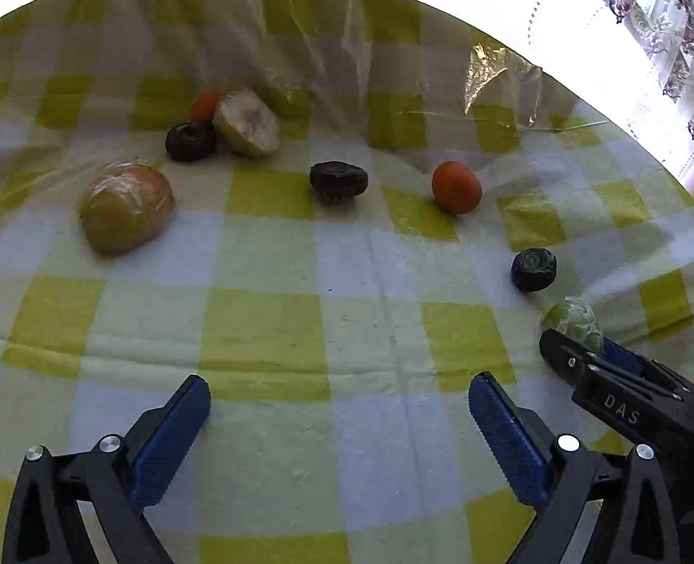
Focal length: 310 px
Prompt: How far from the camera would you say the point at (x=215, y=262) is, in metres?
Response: 0.16 m

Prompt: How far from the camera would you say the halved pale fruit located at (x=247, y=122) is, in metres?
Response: 0.20 m

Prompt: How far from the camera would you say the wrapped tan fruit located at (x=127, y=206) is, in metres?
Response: 0.13 m

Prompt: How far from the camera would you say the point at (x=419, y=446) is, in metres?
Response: 0.12 m

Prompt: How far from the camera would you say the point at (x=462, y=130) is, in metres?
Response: 0.28 m

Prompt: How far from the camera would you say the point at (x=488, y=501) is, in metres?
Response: 0.11 m

